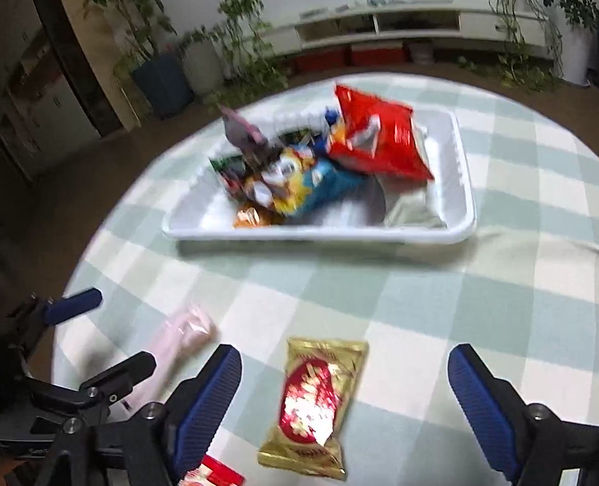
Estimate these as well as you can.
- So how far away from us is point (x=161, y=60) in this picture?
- Estimated at 194.9 centimeters.
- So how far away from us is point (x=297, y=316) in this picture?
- Estimated at 19.8 centimeters.
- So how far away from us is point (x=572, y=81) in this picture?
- Estimated at 123.5 centimeters.
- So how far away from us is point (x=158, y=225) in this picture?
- Estimated at 32.7 centimeters.
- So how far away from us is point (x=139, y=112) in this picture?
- Estimated at 257.2 centimeters.
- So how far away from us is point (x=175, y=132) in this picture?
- Estimated at 204.2 centimeters.
